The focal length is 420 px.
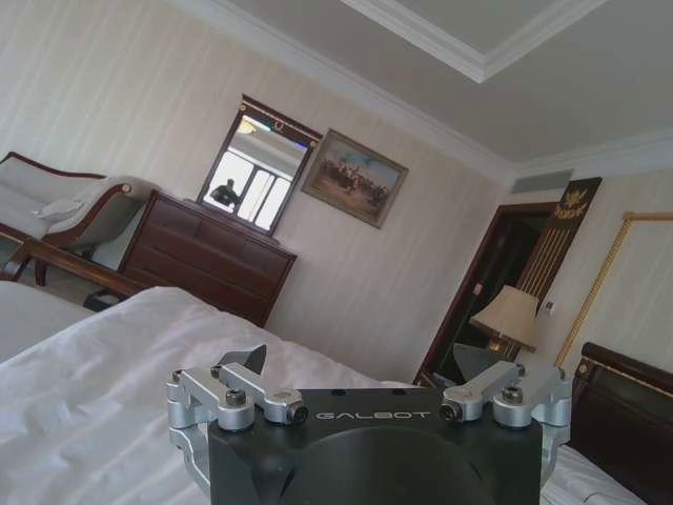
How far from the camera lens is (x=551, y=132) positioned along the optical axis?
2.989m

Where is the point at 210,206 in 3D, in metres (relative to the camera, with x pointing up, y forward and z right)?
(0.436, 3.449, -1.060)

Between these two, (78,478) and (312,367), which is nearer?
(78,478)

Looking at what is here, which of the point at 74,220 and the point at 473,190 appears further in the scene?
the point at 473,190

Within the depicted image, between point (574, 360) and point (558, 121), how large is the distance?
1.609 metres

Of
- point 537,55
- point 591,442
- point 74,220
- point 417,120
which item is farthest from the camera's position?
point 417,120

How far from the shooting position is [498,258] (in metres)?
3.757

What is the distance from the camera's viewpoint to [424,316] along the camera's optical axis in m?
3.882

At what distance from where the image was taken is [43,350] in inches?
31.06

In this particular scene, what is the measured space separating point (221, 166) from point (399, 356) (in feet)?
7.588

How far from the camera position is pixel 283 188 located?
3.545 meters

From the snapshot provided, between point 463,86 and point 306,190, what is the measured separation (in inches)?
58.32

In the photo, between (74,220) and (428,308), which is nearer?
(74,220)

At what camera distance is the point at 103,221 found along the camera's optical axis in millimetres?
2818

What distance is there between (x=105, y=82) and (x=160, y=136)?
22.42 inches

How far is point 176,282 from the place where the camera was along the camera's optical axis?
9.943 feet

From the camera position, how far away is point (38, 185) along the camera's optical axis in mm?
3113

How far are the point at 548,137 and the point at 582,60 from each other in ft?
3.214

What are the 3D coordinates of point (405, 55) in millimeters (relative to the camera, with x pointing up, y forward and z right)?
(1419, 2870, 467)

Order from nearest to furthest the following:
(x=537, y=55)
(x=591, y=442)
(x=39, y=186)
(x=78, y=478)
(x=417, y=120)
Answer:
(x=78, y=478) → (x=591, y=442) → (x=537, y=55) → (x=39, y=186) → (x=417, y=120)

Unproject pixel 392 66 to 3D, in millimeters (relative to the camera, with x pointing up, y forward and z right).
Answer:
(1449, 3110, 411)

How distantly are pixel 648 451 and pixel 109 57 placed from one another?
4.210 meters

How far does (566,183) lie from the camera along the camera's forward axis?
3.075 m
